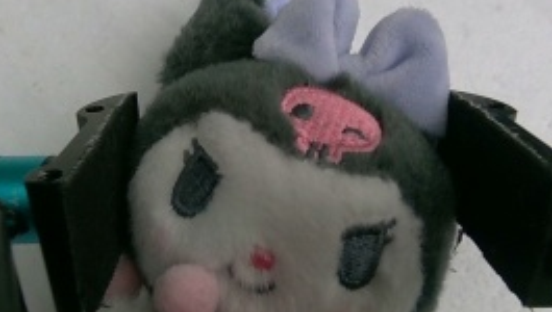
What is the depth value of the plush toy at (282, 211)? Approx. 72 mm.
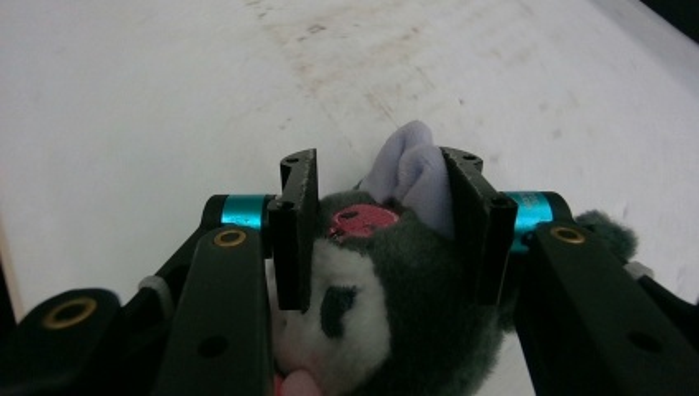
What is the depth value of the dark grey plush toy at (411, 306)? Approx. 87 mm.
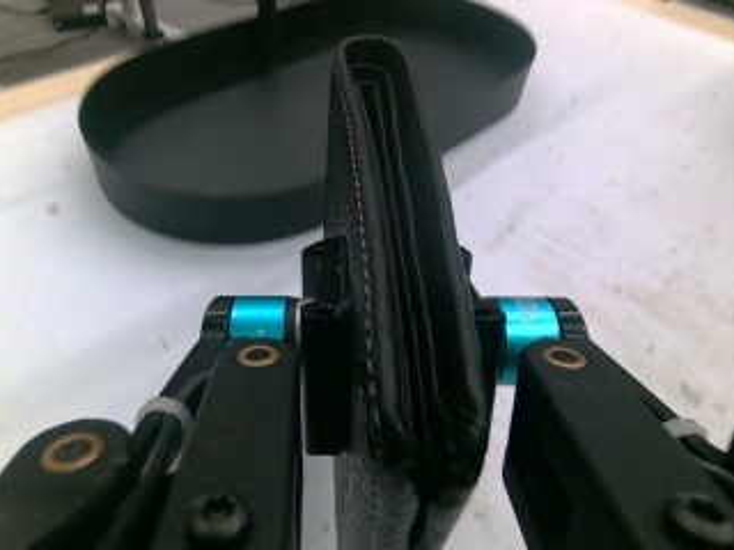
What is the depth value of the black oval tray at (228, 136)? Approx. 280 mm.
